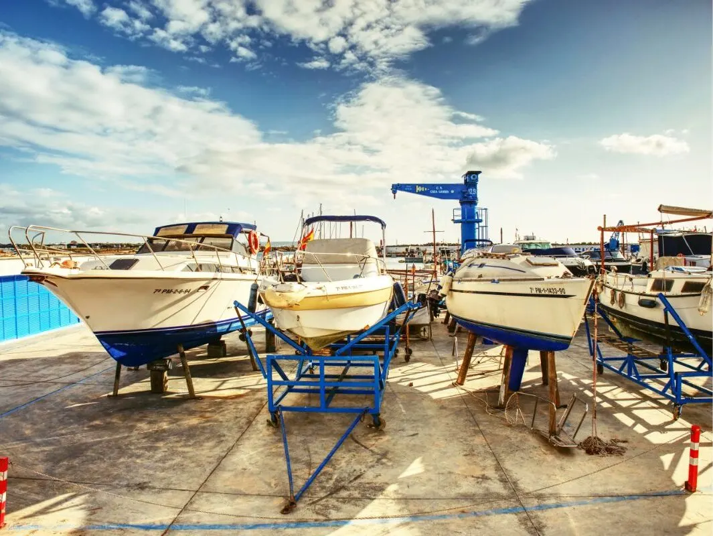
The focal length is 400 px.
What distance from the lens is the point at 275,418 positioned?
6105mm

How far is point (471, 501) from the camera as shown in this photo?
4219mm

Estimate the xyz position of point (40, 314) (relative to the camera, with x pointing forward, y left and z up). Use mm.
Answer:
(13602, 10757, -1584)

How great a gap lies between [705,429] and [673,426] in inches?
14.7

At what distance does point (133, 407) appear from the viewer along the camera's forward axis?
7020mm

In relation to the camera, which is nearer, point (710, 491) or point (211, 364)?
point (710, 491)

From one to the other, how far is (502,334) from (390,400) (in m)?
2.25

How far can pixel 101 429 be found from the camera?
20.1 feet

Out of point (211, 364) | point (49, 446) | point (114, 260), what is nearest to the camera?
point (49, 446)

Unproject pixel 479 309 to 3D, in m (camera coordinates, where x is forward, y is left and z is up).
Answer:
(7.21, -2.22, -0.74)

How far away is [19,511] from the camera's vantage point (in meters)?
4.12

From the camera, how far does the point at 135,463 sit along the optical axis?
5.11 meters

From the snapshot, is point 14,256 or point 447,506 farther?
point 14,256

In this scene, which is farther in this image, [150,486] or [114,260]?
[114,260]

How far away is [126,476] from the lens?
15.8 ft

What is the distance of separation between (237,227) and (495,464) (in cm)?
800

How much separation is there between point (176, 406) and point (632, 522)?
21.8ft

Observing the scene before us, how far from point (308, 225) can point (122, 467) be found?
6.74m

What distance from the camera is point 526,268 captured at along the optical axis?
6.84m

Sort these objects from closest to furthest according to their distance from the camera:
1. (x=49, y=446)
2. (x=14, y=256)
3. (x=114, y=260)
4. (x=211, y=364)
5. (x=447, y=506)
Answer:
(x=447, y=506) → (x=49, y=446) → (x=114, y=260) → (x=211, y=364) → (x=14, y=256)

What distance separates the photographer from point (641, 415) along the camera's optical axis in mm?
6305

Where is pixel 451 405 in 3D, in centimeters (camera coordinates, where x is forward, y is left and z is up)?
(682, -162, -235)

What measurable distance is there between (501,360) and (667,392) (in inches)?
121
